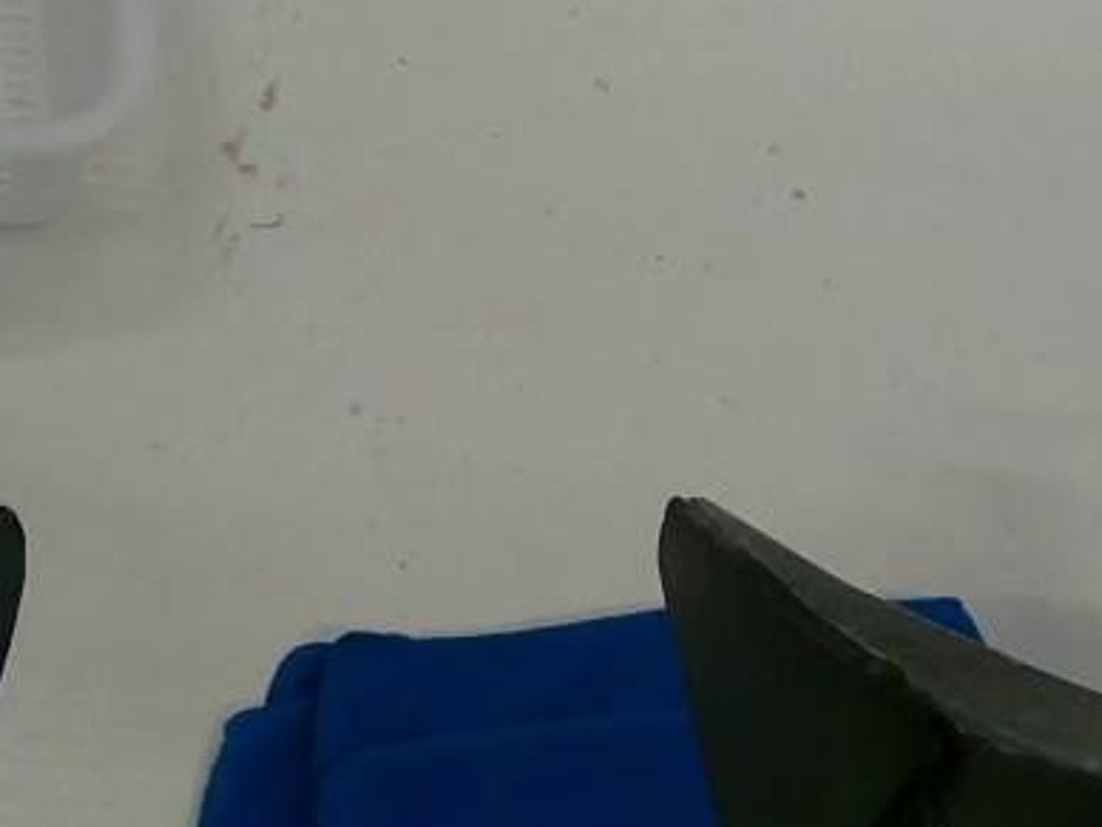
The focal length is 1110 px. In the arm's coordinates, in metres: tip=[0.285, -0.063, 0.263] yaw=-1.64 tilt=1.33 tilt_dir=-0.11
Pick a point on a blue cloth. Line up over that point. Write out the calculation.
Blue cloth: pixel (453, 819)
Spot straight below the gripper: (244, 756)
Offset right in the image ≈ 0.069 m
Offset up in the image ≈ -0.018 m
Image right, in the arm's axes = (cos(yaw), sin(yaw)) = (cos(-1.64), sin(-1.64)) = (-0.069, -0.998)
Image up, in the arm's axes = (-sin(yaw), cos(yaw)) = (0.998, -0.069)
Move = offset right * image right + offset up * image up = 0.069 * (-0.069, -0.998) + (-0.018) * (0.998, -0.069) = (-0.023, -0.068) m
Target = tip + move = (0.285, -0.063) + (-0.023, -0.068) = (0.262, -0.131) m
Distance to move = sqrt((-0.023)^2 + (-0.068)^2) = 0.072 m
Lined up before moving (within 0.02 m)? 0.072 >= 0.02, so no
